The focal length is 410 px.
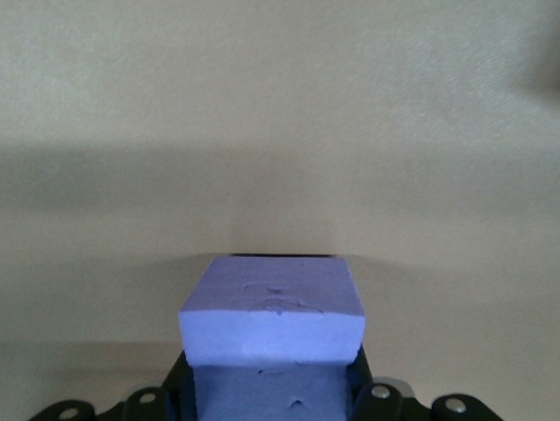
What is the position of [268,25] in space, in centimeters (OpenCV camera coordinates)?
(-0.5, -8.0, 17.5)

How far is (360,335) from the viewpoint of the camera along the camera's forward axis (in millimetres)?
126

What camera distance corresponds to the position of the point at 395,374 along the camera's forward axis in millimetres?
206

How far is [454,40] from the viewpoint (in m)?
0.172

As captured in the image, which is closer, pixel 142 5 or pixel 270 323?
pixel 270 323

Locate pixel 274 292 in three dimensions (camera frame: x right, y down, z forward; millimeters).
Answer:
(-2, 28, 142)

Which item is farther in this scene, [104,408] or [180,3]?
[104,408]

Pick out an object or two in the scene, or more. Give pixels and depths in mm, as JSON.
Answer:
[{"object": "purple block", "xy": [272, 358], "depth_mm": 128}]

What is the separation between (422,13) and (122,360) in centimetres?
21.6

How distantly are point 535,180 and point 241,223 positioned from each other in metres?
0.139

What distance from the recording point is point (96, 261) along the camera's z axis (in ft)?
0.649

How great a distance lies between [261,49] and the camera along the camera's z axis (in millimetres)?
177

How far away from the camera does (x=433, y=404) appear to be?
0.349 ft

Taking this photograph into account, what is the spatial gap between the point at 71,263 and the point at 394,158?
160mm

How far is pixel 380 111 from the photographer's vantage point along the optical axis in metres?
0.180

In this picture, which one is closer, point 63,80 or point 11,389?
point 63,80

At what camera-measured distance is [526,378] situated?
0.204 meters

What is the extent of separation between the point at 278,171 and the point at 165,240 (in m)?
0.063
